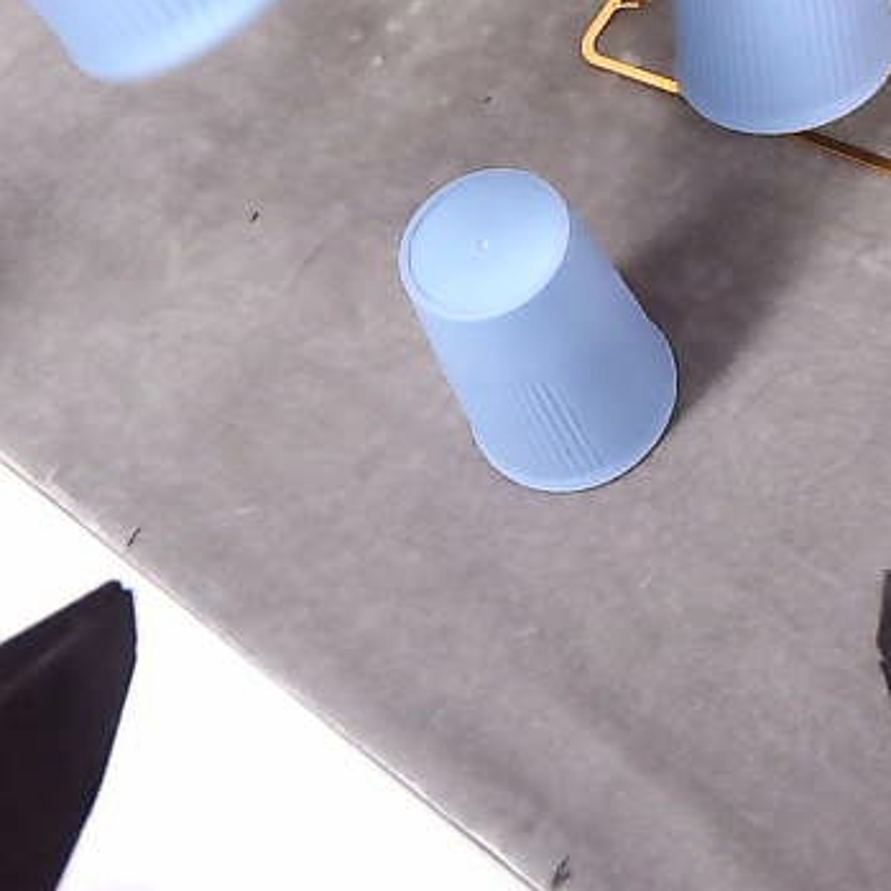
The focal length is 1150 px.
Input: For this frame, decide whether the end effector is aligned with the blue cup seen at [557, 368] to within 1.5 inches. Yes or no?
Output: No.
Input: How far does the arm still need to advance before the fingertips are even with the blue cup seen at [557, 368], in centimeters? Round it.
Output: About 24 centimeters.
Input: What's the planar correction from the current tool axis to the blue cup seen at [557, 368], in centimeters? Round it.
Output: Right by 2 centimeters; down by 7 centimeters.
